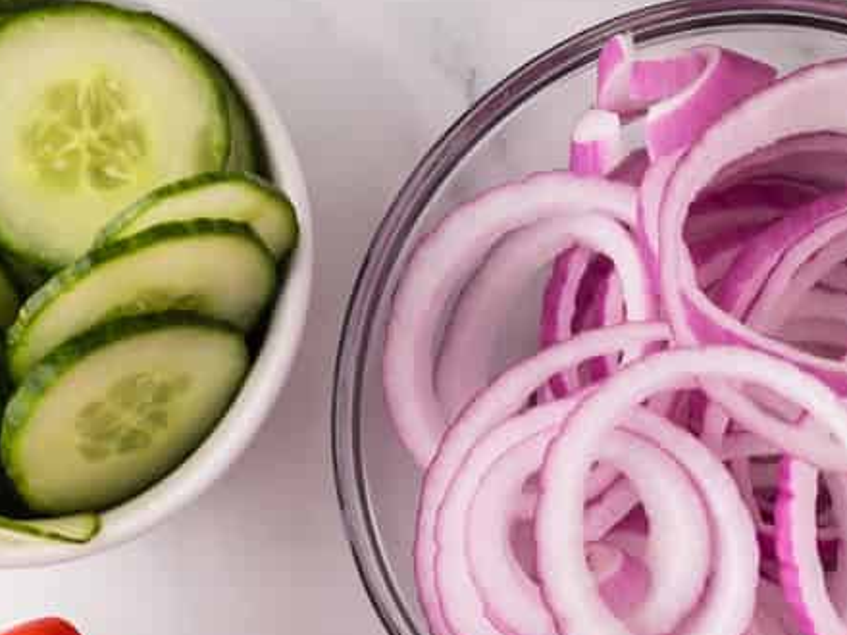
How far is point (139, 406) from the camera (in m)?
0.923
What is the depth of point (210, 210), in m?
0.921
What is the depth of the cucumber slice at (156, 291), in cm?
91.8
